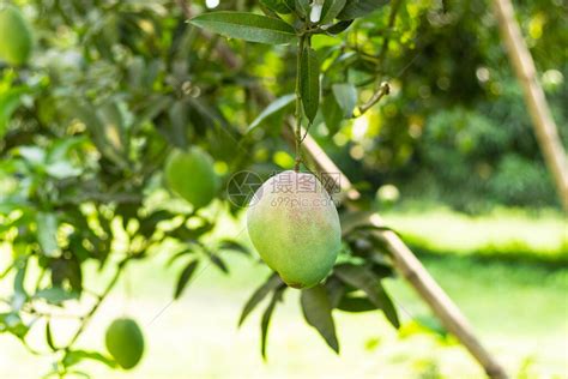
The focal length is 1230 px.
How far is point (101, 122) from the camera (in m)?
1.963
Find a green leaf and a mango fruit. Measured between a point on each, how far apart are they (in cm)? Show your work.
Green leaf: at (247, 26), depth ≈ 118.6 cm
Mango fruit: at (295, 228), depth ≈ 116.8 cm
Gap across the image ≈ 19.9 cm
Depth gap = 118.6 − 116.8 = 1.8 cm
Distance = √(gap across the image² + depth gap²) = √(19.9² + 1.8²) = 20.0 cm
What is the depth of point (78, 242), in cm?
188.0
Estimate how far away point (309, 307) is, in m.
1.569
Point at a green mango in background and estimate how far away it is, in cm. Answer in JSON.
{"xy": [192, 175], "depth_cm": 198.8}
